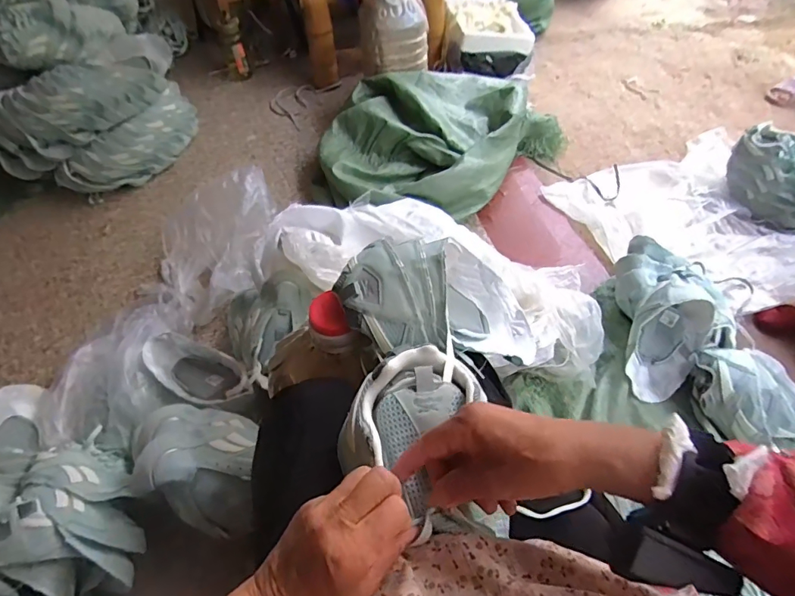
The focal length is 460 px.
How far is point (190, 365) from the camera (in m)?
0.832
